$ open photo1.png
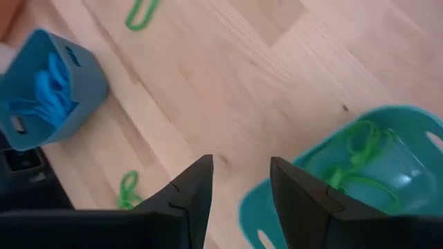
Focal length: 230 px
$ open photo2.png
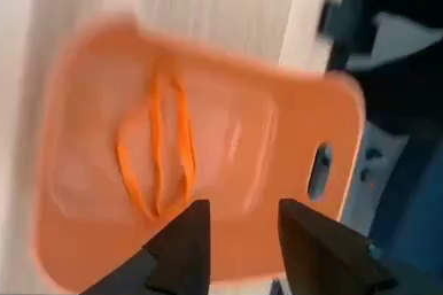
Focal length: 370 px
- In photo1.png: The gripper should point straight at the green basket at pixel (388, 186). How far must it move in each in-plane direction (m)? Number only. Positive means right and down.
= [0.132, 0.061]
